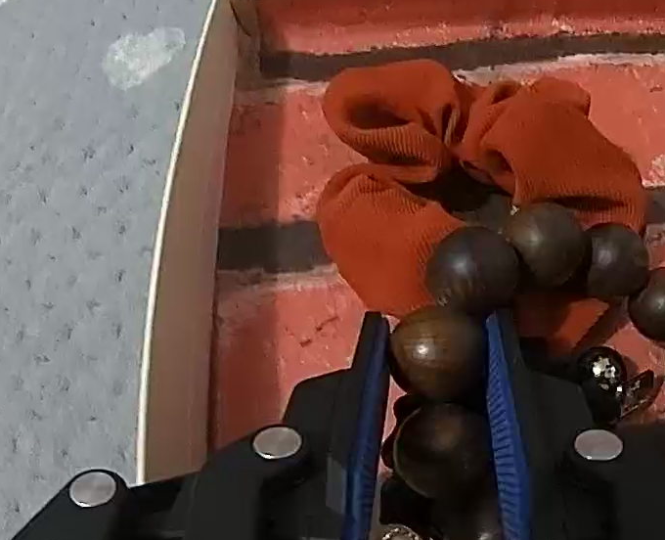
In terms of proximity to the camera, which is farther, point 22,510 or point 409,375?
point 22,510

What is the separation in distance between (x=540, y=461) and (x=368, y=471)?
0.023 m

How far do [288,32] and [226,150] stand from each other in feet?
0.202

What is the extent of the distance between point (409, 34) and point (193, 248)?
126mm

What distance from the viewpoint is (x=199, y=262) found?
165 millimetres

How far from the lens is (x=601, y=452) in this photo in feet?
0.234

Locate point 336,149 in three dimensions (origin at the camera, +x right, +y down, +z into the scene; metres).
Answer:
(0.001, -0.040, 0.197)

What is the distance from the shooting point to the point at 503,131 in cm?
13.8

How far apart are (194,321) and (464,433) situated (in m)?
0.080

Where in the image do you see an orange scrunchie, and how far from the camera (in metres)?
(485, 137), 0.143 metres

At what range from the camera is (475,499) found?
105mm

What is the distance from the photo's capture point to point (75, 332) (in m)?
0.175

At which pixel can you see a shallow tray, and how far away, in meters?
[187,186], 0.163 meters

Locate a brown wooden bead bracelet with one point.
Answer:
(661, 303)

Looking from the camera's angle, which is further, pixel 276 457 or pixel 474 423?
pixel 474 423

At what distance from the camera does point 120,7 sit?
0.893 feet

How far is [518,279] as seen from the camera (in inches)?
4.92

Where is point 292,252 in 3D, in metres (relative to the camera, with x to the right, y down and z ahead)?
(-0.012, -0.005, 0.178)

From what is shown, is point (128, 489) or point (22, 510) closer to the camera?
point (128, 489)

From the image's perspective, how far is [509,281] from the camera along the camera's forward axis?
0.122 m
